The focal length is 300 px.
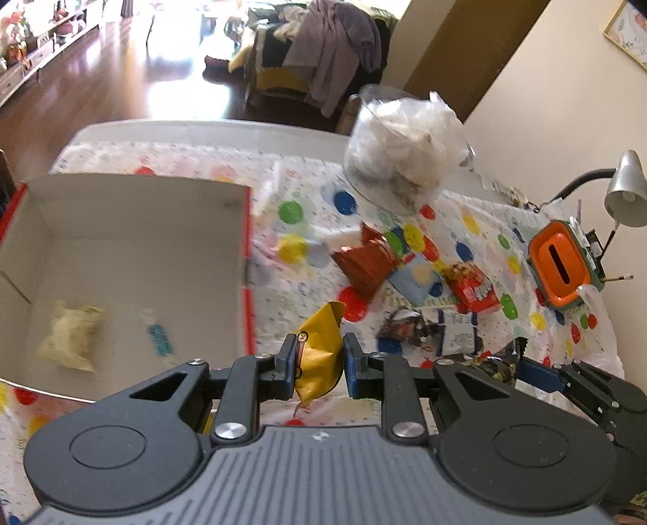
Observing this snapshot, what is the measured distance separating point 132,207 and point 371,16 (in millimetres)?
1917

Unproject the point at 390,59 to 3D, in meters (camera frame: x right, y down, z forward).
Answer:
(0.486, -1.455, 1.689)

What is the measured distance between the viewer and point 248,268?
25.5 centimetres

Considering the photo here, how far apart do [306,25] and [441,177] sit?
153.7cm

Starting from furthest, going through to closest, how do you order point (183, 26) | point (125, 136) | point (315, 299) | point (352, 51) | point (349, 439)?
point (183, 26)
point (352, 51)
point (125, 136)
point (315, 299)
point (349, 439)

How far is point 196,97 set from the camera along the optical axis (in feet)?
5.816

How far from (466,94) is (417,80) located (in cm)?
51.1

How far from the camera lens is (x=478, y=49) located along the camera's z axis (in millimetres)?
1601

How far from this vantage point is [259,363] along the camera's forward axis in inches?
4.03

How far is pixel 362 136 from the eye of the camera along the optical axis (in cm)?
45.5

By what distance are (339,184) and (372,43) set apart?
4.992 feet

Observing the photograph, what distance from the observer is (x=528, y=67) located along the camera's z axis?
75.0cm

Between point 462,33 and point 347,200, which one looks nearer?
point 347,200

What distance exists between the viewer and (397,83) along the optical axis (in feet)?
6.136

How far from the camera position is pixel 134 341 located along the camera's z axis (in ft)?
0.896

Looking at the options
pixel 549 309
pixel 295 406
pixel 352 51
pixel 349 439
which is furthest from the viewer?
pixel 352 51

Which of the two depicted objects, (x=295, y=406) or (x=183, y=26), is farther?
(x=183, y=26)

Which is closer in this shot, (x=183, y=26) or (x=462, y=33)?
(x=462, y=33)

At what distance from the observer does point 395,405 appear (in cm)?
7.1

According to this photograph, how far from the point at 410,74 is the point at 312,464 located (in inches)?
93.74

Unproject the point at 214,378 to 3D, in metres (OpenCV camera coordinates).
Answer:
(-0.035, 0.037, 0.094)

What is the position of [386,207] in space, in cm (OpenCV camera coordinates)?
(11.5, -10.8, 51.1)

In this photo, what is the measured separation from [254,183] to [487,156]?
3.412 feet
